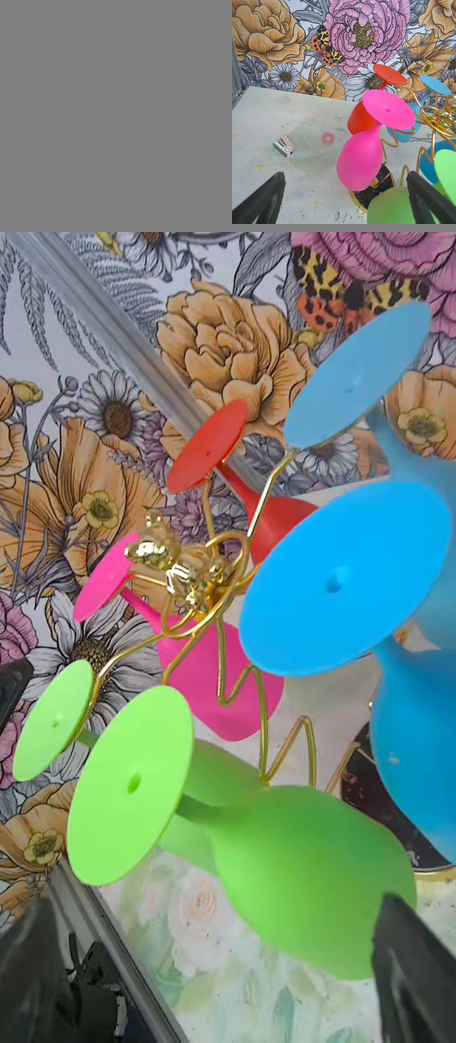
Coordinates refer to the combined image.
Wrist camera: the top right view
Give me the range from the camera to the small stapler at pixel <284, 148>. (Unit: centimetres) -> The camera is separated from the small stapler at pixel <284, 148> by 38.0 cm.
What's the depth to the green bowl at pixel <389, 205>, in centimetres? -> The distance between the lens and the green bowl at pixel <389, 205> is 18.3 cm.
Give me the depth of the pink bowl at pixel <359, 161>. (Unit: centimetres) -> Looking through the camera, the pink bowl at pixel <359, 161> is about 21.0 cm away.
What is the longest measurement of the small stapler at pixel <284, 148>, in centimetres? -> The overall length of the small stapler at pixel <284, 148> works out to 6.0 cm.
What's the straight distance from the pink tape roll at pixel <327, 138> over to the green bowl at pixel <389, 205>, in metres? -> The pink tape roll at pixel <327, 138> and the green bowl at pixel <389, 205> are 0.325 m apart.
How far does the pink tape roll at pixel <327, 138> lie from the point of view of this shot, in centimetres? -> Looking through the camera, the pink tape roll at pixel <327, 138> is about 47.7 cm away.
